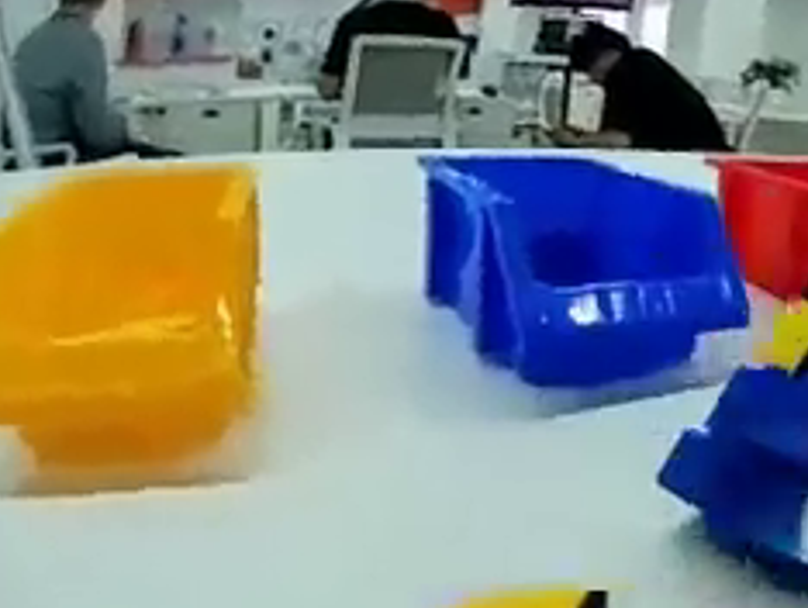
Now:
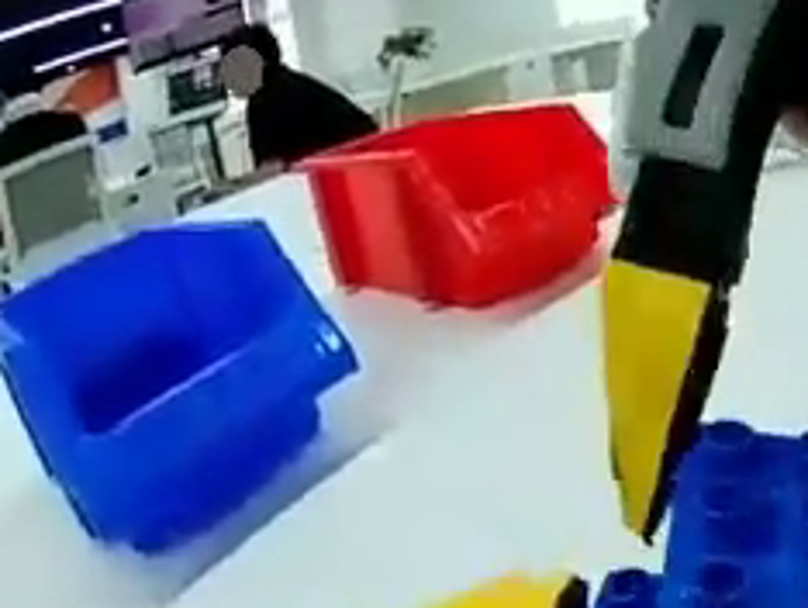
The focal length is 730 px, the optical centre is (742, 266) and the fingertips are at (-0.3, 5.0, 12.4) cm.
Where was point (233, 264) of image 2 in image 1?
[668, 214]
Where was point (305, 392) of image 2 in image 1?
[695, 326]
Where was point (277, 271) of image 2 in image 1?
[714, 235]
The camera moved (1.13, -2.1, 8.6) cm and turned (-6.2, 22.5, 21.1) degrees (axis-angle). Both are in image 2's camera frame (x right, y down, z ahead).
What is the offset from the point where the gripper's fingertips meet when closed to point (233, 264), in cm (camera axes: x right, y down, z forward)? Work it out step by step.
In image 1: (668, 214)
Lens distortion: too large to triangulate
Depth by eye: about 23.3 cm
Right of the camera: about -19.8 cm
Down from the camera: about -0.1 cm
Offset = (right, down, depth) - fingertips = (-19.8, -0.1, 23.3) - (-0.3, 5.0, 12.4) = (-19.5, -5.1, 10.9) cm
If I closed now, would that point be between the fingertips? no
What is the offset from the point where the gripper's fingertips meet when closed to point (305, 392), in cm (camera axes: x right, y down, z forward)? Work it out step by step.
In image 1: (695, 326)
Lens distortion: too large to triangulate
Depth by eye: about 20.5 cm
Right of the camera: about -14.2 cm
Down from the camera: about 4.1 cm
Offset = (right, down, depth) - fingertips = (-14.2, 4.1, 20.5) - (-0.3, 5.0, 12.4) = (-13.9, -0.9, 8.1) cm
If I closed now, would that point be between the fingertips? no
